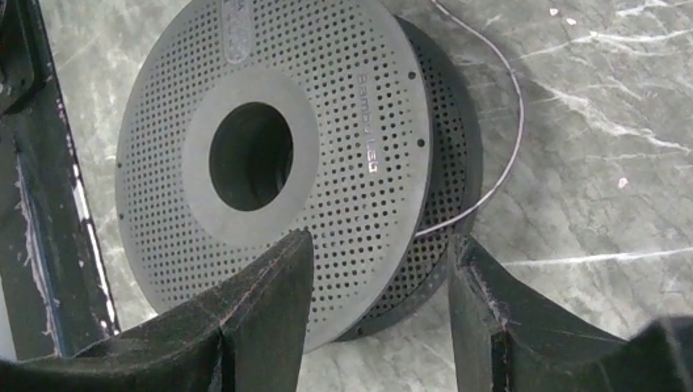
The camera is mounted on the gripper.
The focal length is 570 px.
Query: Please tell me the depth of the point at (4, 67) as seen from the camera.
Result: Around 53.0 centimetres
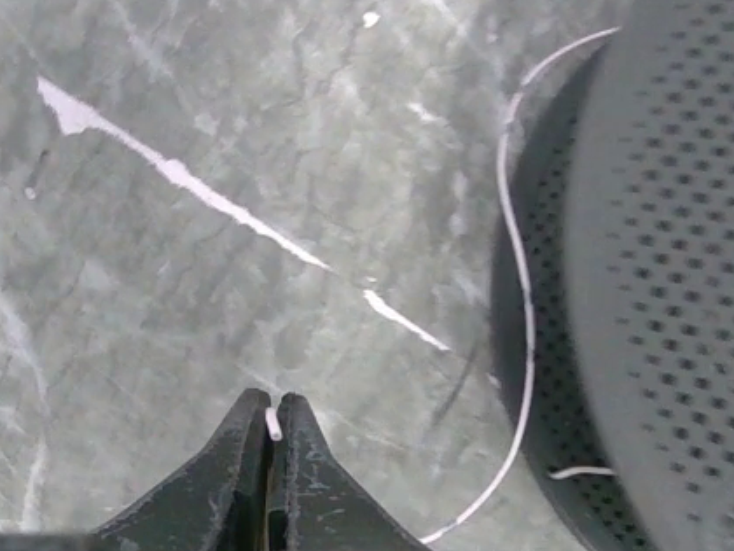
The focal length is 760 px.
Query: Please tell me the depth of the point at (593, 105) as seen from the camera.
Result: Around 15.4 centimetres
